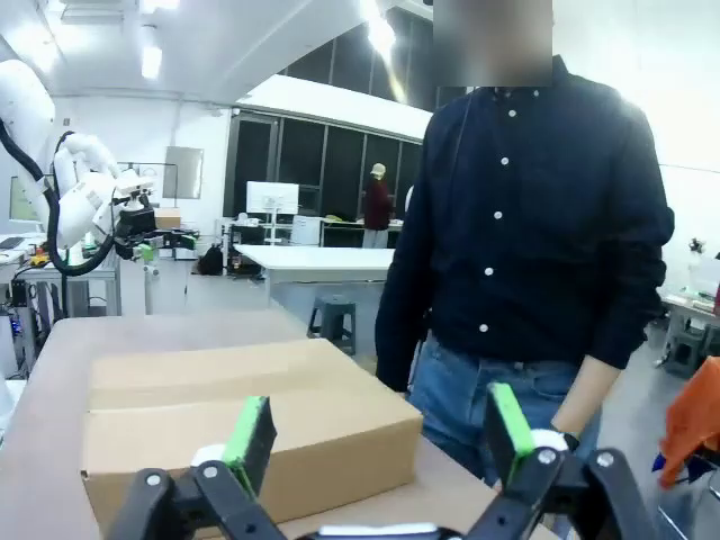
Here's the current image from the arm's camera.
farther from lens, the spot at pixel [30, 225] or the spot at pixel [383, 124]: spot at pixel [383, 124]
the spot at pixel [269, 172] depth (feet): 18.9
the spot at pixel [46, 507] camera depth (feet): 0.9
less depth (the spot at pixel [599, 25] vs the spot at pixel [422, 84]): spot at pixel [599, 25]
